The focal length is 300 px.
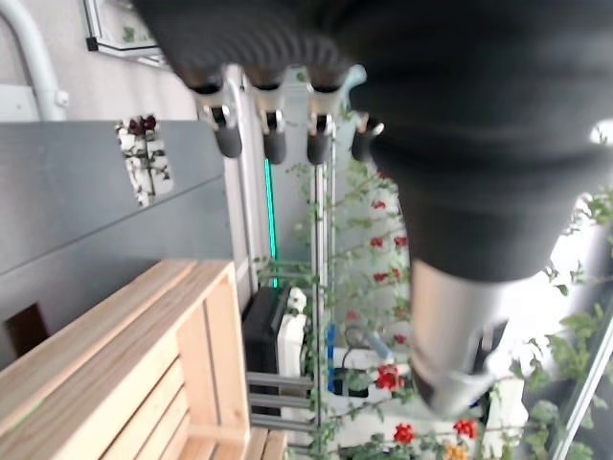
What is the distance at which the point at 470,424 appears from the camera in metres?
1.040

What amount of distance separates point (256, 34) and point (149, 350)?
0.786 feet

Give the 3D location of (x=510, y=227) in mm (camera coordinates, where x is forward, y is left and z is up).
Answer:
(61, -40, 4)

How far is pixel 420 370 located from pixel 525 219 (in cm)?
5.9

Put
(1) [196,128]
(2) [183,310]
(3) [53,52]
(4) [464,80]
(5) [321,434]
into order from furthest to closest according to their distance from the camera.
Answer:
(5) [321,434]
(3) [53,52]
(1) [196,128]
(2) [183,310]
(4) [464,80]

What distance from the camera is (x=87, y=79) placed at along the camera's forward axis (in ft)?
2.789

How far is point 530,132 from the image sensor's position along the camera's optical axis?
51 millimetres

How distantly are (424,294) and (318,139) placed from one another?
0.114m

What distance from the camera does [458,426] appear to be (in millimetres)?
1045

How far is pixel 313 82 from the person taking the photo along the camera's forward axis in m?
0.131

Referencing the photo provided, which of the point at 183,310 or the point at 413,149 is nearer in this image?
the point at 413,149

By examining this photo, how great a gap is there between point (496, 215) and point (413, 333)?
48 mm

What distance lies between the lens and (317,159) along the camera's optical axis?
0.597 feet

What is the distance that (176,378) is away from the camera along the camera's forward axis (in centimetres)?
43.9

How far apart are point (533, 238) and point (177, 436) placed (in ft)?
1.763

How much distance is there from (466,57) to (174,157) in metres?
0.513

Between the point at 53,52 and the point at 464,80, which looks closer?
the point at 464,80

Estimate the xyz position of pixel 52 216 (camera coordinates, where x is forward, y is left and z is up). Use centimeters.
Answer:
(27.9, 24.2, 2.9)

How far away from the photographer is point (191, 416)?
18.08 inches

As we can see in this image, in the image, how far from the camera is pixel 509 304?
0.071 metres

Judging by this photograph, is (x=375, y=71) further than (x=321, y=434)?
No

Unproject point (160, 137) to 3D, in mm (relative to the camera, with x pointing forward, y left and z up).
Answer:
(445, 226, 162)

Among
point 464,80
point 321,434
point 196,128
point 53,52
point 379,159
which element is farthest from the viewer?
point 321,434
